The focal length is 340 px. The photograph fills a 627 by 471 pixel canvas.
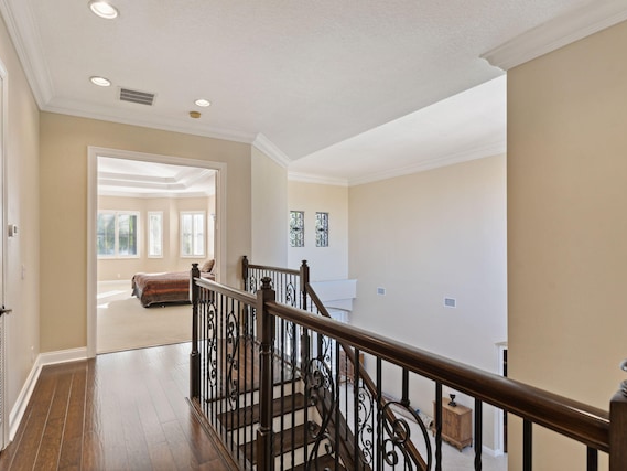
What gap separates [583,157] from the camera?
210 cm

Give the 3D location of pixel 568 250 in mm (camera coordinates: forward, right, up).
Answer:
(2166, 1599, -97)

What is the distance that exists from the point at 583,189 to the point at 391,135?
3.29 meters

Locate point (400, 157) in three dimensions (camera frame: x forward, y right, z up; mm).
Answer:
(6494, 1656, 1491)

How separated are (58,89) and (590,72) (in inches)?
165

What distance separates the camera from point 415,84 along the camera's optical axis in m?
3.06

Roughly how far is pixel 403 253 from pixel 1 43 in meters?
6.74

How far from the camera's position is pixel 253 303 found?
6.08 feet

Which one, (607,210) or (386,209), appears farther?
(386,209)

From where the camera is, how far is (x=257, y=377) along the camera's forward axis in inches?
119

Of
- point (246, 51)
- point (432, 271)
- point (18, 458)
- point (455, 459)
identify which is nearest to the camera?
point (18, 458)

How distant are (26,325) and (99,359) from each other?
96cm

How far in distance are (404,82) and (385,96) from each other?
306 mm

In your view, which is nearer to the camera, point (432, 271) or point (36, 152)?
point (36, 152)

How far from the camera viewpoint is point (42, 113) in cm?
333

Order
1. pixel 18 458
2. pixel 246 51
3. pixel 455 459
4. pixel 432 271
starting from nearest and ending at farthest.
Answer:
pixel 18 458 → pixel 246 51 → pixel 455 459 → pixel 432 271

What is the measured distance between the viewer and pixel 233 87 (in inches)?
123

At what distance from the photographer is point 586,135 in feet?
6.85

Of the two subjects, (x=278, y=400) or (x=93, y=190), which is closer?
(x=278, y=400)

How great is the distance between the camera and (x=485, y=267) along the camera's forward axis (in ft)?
19.2

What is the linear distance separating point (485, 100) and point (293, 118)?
2166 millimetres

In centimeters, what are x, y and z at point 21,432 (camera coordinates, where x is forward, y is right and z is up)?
(219, -192, -130)

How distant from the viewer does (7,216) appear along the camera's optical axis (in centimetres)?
207
